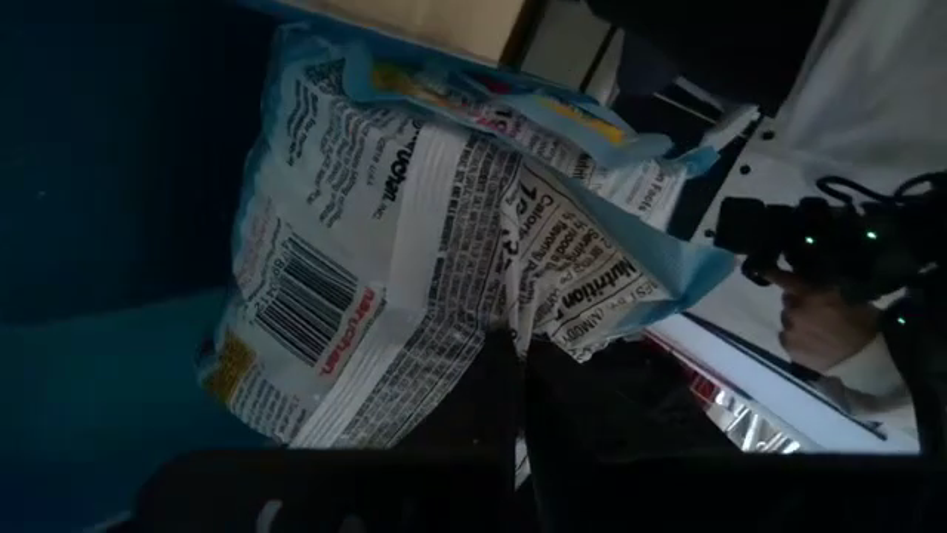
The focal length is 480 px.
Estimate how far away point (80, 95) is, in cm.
12.0
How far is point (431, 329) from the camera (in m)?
0.116
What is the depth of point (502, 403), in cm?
6.9
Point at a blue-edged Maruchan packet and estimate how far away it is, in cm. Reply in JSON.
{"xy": [446, 222], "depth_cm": 10.9}
